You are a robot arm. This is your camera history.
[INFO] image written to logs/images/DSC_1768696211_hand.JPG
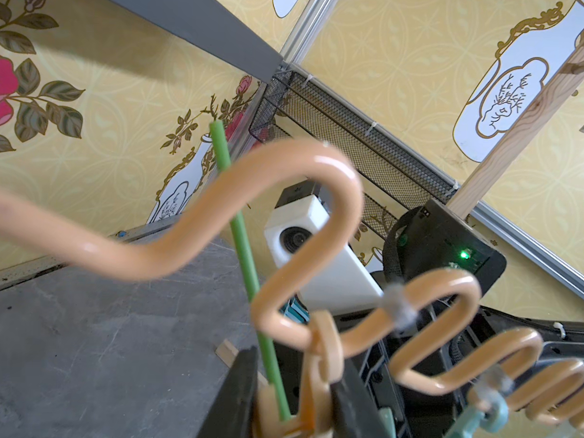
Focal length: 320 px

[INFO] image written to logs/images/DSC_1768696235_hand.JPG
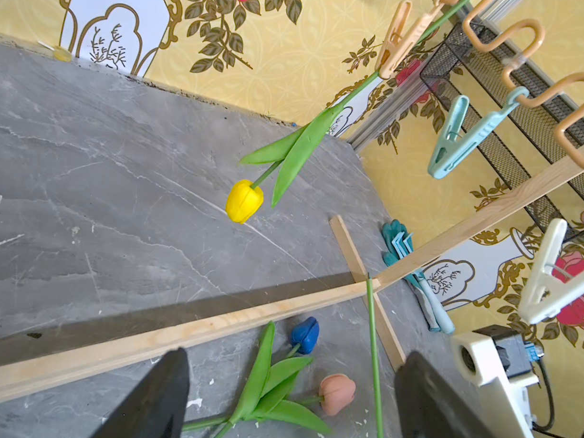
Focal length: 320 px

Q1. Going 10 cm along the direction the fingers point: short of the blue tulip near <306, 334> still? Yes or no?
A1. yes

